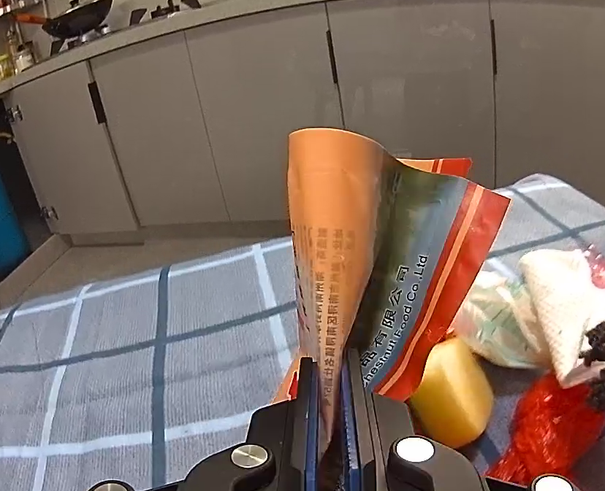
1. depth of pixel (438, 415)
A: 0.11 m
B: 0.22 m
B
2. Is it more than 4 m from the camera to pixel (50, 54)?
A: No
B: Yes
A
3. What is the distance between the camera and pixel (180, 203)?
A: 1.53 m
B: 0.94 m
A
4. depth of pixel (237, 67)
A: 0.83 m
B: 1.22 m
B
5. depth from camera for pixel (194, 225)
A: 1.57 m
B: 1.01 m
A
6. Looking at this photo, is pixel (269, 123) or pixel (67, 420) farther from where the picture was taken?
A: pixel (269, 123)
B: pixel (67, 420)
A
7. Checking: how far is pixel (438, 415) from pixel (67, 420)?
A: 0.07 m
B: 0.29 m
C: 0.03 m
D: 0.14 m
B
